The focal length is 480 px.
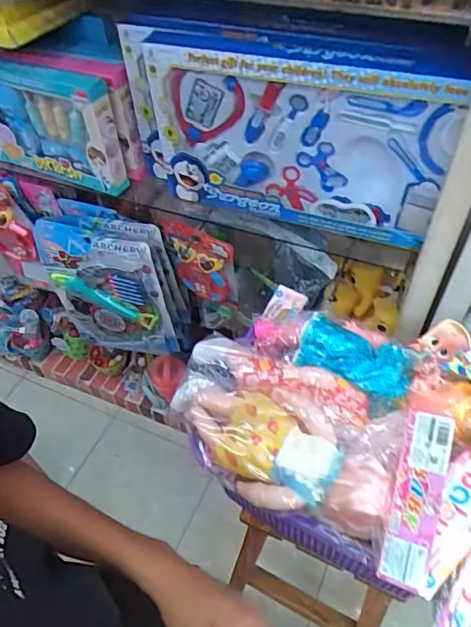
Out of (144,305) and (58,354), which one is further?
(58,354)

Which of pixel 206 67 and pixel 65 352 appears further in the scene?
pixel 65 352

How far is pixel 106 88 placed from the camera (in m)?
0.789

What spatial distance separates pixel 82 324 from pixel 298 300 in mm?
725

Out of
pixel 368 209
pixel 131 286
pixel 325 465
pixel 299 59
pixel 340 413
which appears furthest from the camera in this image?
pixel 131 286

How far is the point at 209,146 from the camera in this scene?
79.1cm

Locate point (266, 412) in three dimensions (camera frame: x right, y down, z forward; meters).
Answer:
(0.036, 0.116, 0.565)

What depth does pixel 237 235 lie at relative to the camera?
102.6cm

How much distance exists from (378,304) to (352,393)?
1.428 feet

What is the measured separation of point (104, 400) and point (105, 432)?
0.113 metres

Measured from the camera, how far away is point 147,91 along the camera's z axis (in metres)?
0.802

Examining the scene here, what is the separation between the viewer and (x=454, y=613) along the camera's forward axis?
0.474 meters

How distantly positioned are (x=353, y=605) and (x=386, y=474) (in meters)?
0.851

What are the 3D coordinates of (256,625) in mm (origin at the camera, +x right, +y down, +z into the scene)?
(18, 261, 406)

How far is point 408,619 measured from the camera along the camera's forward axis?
1233mm

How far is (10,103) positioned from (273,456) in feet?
2.533

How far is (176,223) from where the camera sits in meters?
1.014

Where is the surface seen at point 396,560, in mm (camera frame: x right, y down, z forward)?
(166, 255, 499)

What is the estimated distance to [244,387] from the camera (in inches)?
23.83

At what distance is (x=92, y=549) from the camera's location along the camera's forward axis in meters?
0.437

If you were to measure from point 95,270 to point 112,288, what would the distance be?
0.064 m

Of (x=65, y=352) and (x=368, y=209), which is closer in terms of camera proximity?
(x=368, y=209)

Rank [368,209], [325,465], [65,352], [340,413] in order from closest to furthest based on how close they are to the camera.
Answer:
[325,465]
[340,413]
[368,209]
[65,352]
